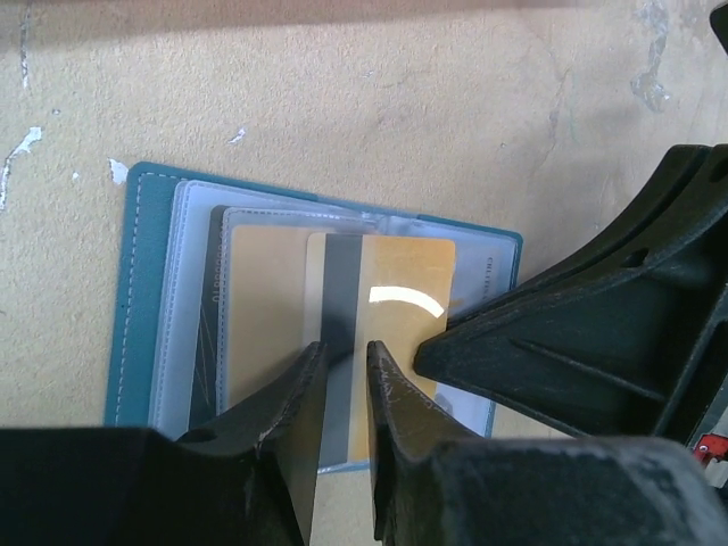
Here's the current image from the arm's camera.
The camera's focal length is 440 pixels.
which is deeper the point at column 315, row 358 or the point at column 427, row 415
The point at column 315, row 358

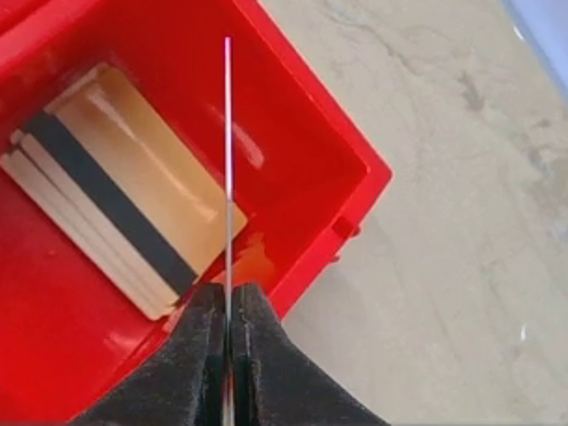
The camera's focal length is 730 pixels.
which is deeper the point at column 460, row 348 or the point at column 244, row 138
The point at column 460, row 348

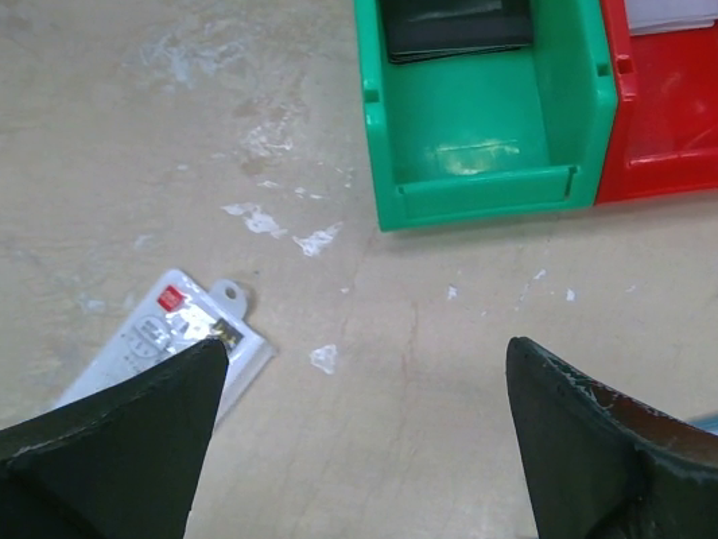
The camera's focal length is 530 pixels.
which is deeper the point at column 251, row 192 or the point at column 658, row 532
The point at column 251, row 192

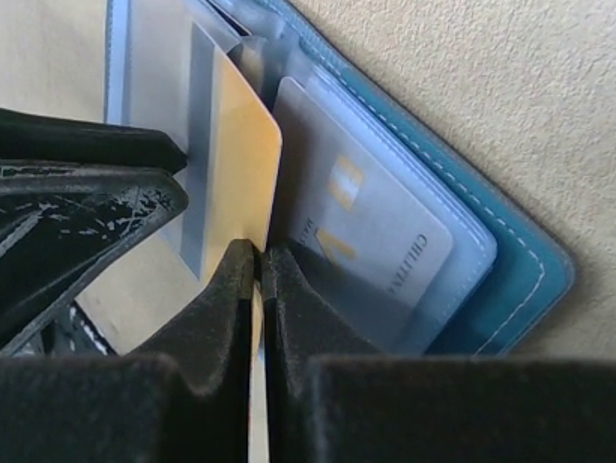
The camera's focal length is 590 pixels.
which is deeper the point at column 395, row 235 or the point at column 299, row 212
The point at column 299, row 212

